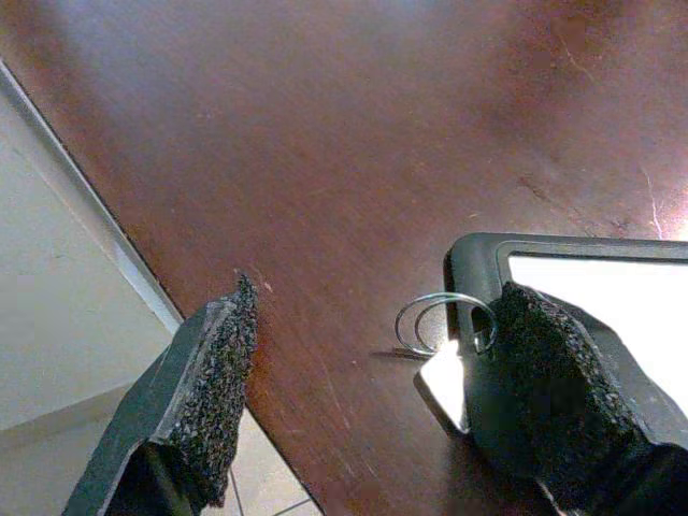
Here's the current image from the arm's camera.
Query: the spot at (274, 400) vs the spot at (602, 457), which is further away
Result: The spot at (274, 400)
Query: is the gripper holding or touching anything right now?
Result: the right finger seems to be over or against the corner of a black-framed object with a white panel, but nothing is gripped between the fingers.
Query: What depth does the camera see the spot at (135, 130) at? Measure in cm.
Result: 15.1cm
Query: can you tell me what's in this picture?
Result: two dark, rough-textured gripper fingers are over a scratched reddish-brown wooden surface, with a black-framed white panel and a small shiny metal piece with wire rings at the right, and a pale wall and tiled floor at the lower left.
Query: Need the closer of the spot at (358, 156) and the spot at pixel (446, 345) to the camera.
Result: The spot at pixel (446, 345)
